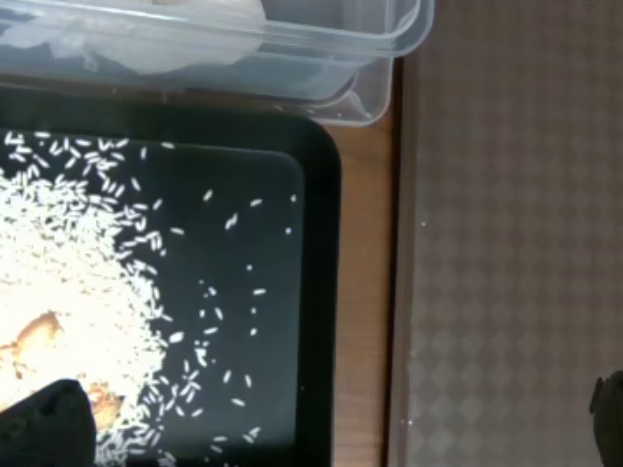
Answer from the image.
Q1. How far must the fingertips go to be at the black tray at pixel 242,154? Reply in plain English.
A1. The gap is 0.223 m.

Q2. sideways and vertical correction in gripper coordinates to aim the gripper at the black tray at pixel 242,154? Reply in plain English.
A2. Move the gripper 0.051 m to the left and 0.037 m down.

